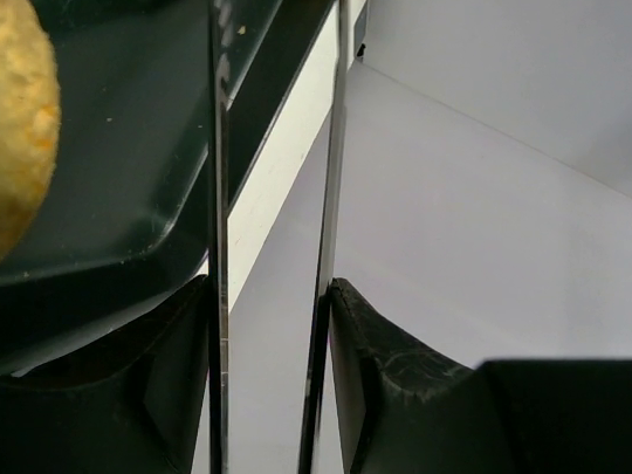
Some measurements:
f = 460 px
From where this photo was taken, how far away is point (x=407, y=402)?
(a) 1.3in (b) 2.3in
(b)
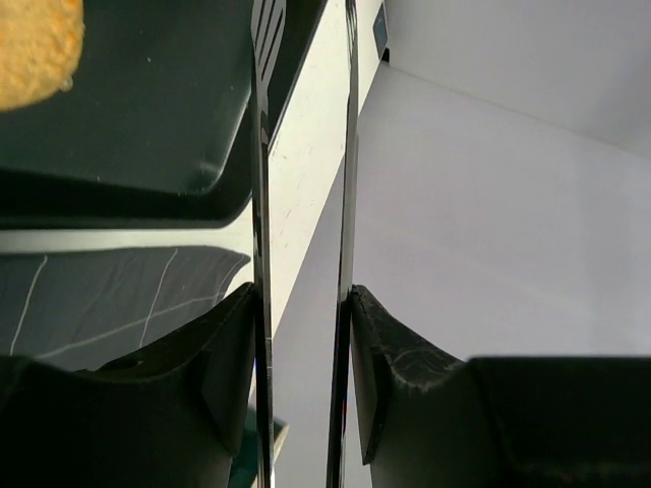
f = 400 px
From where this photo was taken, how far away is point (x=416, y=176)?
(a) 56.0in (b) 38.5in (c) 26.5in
(c)
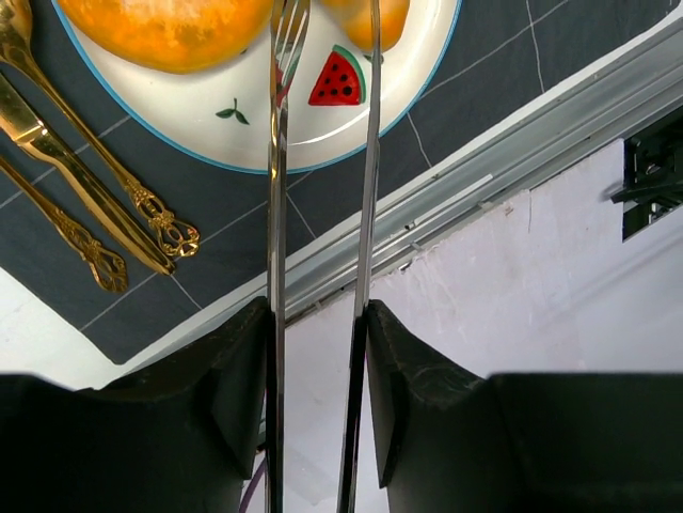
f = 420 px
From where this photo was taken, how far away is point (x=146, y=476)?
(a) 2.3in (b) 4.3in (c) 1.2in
(a)
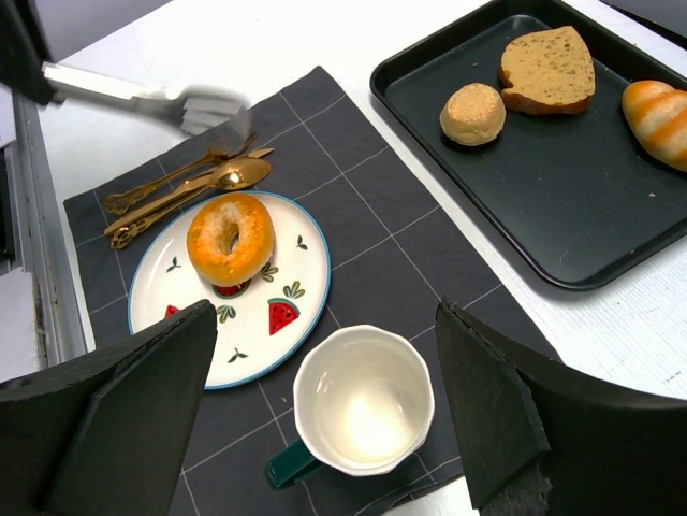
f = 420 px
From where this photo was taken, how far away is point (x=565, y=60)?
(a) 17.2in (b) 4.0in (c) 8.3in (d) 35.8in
(a)
